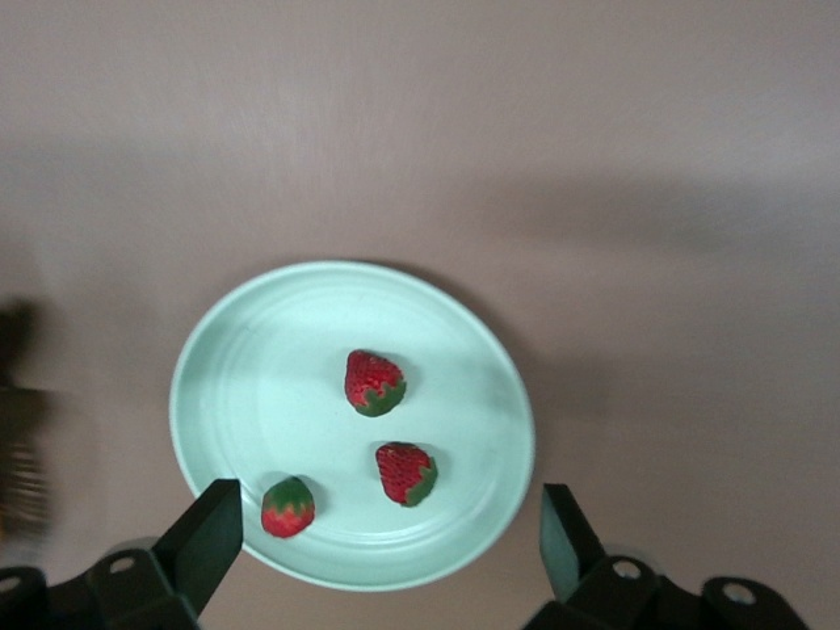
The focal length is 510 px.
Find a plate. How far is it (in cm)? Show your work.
Pixel: (260, 412)
Edge pixels: (224, 296), (481, 553)
Apparent size = √((481 - 224)² + (553 - 296)²) = 363 px
Actual size ≈ 20.0 cm
Distance from the camera = focal length · actual size / apparent size = 510 · 20.0 / 363 = 28.1 cm
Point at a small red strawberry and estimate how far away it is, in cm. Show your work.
Pixel: (286, 502)
Edge pixels: (261, 521), (311, 496)
Apparent size = √((311 - 261)² + (521 - 496)²) = 56 px
Actual size ≈ 3.1 cm
Distance from the camera = focal length · actual size / apparent size = 510 · 3.1 / 56 = 28.2 cm
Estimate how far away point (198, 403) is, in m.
0.287
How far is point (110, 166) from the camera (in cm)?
27.0
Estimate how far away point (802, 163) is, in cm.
23.7
